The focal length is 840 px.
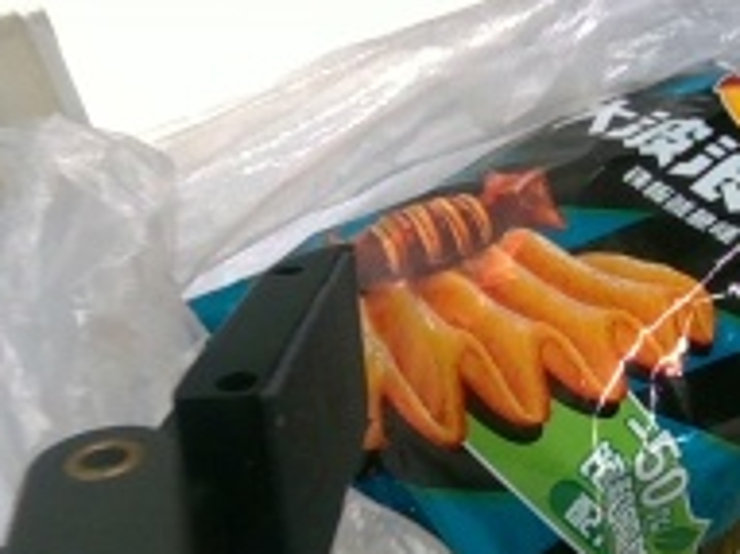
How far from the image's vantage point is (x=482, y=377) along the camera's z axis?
180 mm

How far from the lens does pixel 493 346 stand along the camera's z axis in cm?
18.2

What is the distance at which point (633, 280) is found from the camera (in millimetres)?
186

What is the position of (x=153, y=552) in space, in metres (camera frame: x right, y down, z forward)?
(-0.016, 0.021, 0.065)

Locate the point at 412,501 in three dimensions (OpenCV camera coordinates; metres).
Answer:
(0.009, 0.047, 0.176)

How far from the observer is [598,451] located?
0.547ft

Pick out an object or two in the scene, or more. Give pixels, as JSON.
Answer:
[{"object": "clear plastic bag", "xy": [83, 238]}]

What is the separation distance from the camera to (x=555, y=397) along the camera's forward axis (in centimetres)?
17.3

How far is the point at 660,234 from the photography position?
0.637 feet

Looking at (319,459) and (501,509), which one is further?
(501,509)

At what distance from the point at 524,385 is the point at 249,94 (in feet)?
0.66

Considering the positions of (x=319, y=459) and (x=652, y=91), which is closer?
(x=319, y=459)

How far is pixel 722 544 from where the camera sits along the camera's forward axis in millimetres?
167

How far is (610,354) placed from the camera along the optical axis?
17.6cm

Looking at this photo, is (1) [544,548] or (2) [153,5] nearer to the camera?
(1) [544,548]

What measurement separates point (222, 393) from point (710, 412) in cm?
12.4

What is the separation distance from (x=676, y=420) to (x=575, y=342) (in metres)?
0.03
